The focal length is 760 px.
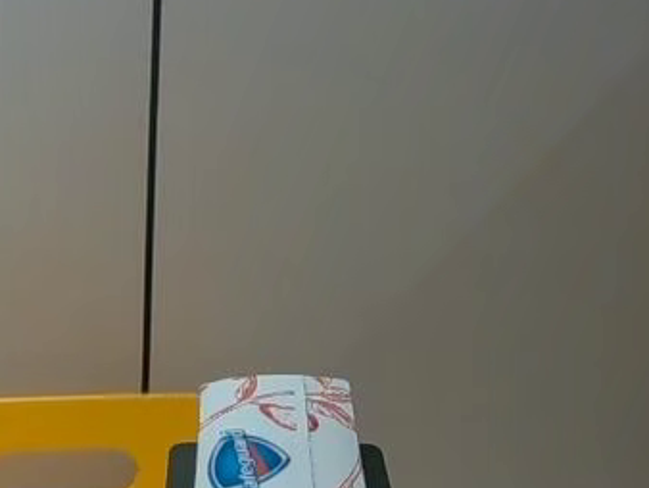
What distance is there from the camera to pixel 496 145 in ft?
1.398

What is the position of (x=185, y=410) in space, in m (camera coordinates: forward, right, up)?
(0.393, -0.074, -0.089)

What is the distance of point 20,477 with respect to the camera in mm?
390

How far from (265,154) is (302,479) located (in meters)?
0.265

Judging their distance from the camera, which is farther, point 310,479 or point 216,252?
point 216,252

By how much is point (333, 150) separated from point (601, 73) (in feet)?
0.498

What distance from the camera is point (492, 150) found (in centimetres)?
42.7

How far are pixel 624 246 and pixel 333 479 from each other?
36.4cm

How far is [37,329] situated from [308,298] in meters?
0.146

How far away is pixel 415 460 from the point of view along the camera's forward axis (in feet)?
1.524

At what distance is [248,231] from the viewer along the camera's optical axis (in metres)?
0.399

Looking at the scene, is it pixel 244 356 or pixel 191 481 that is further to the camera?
pixel 244 356

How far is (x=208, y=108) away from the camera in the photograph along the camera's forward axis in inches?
14.92

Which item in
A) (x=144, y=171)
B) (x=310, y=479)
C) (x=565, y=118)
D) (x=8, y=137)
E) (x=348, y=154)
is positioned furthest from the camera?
(x=565, y=118)

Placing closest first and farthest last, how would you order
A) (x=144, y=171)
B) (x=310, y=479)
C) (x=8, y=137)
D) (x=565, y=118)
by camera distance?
(x=310, y=479)
(x=8, y=137)
(x=144, y=171)
(x=565, y=118)

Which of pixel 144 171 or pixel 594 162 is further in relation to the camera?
pixel 594 162

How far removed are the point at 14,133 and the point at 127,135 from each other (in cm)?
5.4

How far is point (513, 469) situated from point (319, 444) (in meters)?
0.370

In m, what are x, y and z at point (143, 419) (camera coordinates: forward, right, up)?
(0.386, -0.096, -0.093)

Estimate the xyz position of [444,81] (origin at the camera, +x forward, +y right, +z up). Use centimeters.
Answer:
(41.0, 6.0, 8.3)

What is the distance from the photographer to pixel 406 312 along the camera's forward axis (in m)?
0.436

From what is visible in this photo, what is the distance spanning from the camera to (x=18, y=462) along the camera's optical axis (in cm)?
38.7

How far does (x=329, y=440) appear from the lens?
15.4 centimetres
